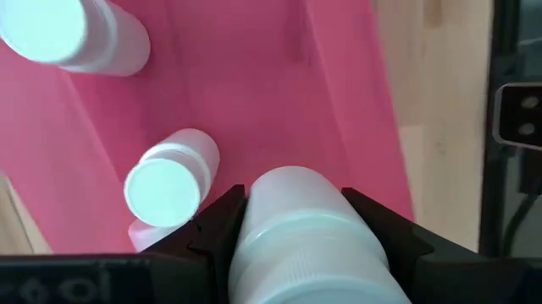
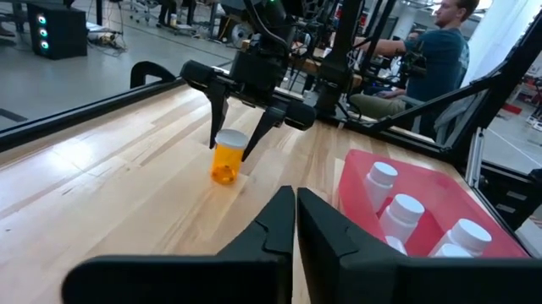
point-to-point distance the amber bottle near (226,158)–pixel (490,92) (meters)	0.65
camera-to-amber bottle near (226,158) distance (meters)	0.37
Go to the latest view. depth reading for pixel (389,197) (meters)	0.46
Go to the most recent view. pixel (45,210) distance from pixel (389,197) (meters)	0.46
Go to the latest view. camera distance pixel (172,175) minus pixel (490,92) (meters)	-0.26
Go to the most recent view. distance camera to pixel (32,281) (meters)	0.22
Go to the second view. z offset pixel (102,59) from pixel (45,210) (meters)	2.98
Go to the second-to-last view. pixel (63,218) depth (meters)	0.20
